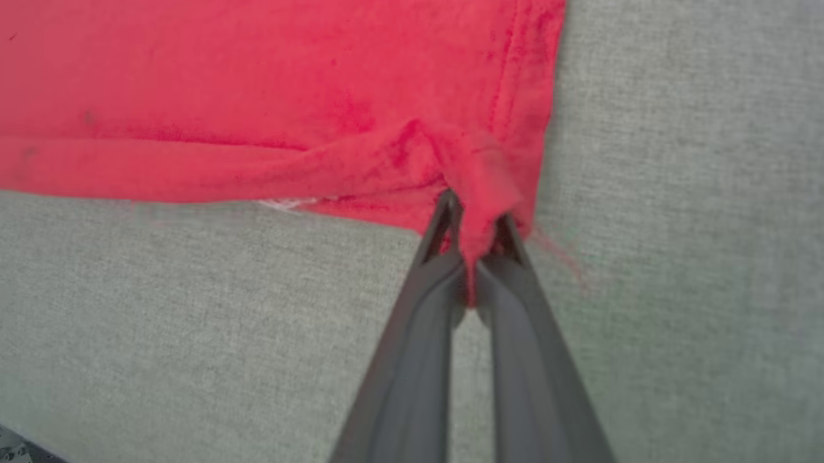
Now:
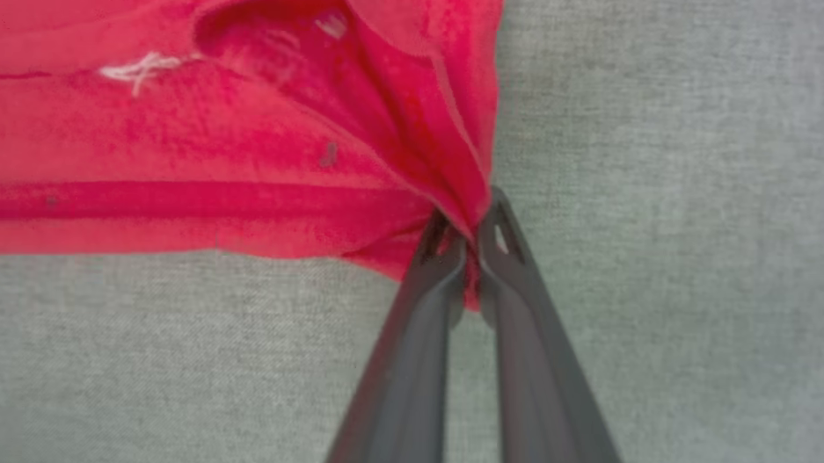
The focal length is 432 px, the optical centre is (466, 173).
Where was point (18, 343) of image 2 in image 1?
[179, 316]
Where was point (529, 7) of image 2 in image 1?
[630, 95]
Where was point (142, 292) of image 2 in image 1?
[287, 286]
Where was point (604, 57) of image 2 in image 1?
[695, 138]
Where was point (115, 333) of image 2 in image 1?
[255, 319]
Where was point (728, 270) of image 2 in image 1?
out of view
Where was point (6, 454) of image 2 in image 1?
[128, 419]
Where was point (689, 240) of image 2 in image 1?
[783, 317]
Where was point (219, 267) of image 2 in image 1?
[350, 274]
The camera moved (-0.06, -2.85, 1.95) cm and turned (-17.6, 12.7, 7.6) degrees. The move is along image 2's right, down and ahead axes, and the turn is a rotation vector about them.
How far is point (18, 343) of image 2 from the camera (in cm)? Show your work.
In image 1: (179, 316)
Lens distortion: too large to triangulate
Depth ≈ 12.3 cm
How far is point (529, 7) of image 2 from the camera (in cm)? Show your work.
In image 1: (630, 95)
Lens distortion: small
With the camera's turn undone = (630, 95) rotated by (17.6, -12.7, -7.6) degrees = (518, -63)
Shift in y = -63 − 7 = -70 px
Pixels from centre = -63 − 173 = -236 px
Depth = (focal length × move down − pixels from centre × move ahead) ÷ shift = (432 × (-2.85) − (-236) × 1.95) ÷ (-70) = (-1231.2 − (-460.2)) ÷ (-70) = -771 ÷ (-70) = 11.0 cm
